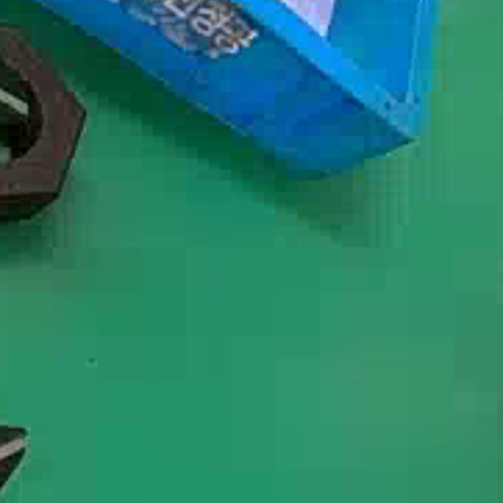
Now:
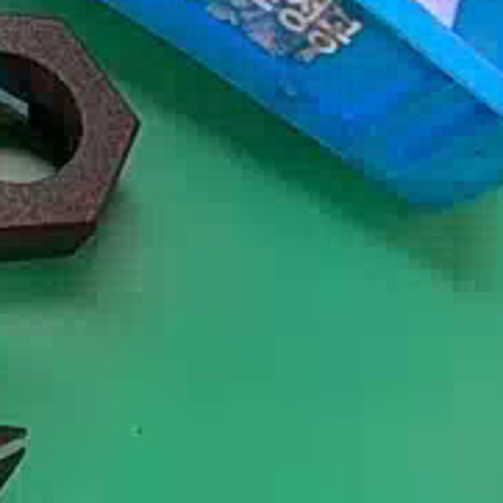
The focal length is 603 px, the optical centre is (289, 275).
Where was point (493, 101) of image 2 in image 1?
[359, 96]
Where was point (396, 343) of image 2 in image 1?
[289, 287]
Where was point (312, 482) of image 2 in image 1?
[228, 396]
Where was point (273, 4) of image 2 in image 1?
[187, 12]
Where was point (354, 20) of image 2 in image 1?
[252, 29]
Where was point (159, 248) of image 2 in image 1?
[98, 213]
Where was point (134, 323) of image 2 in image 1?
[81, 274]
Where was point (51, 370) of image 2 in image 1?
[17, 313]
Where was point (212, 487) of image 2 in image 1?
[150, 402]
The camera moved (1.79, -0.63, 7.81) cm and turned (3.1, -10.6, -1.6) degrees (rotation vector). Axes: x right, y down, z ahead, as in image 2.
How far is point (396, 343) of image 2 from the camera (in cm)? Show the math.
Same point in image 1: (289, 287)
Lens distortion: small
With the camera's turn undone = (289, 287) rotated by (-3.1, 10.6, 1.6) degrees = (401, 322)
Disparity in y = 322 - 343 = -21 px
Pixels from centre = 322 - 275 = 47 px
Depth = (focal length * move down - pixels from centre * move ahead) / disparity = (603 * (-0.63) - 47 * 7.81) / (-21) = (-379.89 - 367.07) / (-21) = -746.96 / (-21) = 35.6 cm
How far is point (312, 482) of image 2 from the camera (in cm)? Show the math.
Same point in image 1: (228, 396)
Lens distortion: small
With the camera's turn undone = (228, 396) rotated by (-3.1, 10.6, 1.6) degrees = (336, 430)
Disparity in y = 430 - 482 = -52 px
Pixels from centre = 430 - 275 = 155 px
Depth = (focal length * move down - pixels from centre * move ahead) / disparity = (603 * (-0.63) - 155 * 7.81) / (-52) = (-379.89 - 1210.55) / (-52) = -1590.44 / (-52) = 30.6 cm
